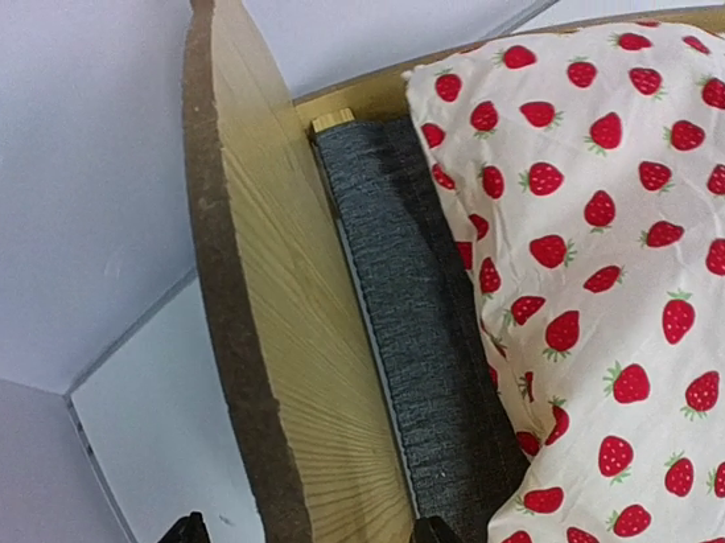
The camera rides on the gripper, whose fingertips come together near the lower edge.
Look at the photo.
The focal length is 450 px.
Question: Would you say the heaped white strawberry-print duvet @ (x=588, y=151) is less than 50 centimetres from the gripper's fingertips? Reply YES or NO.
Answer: YES

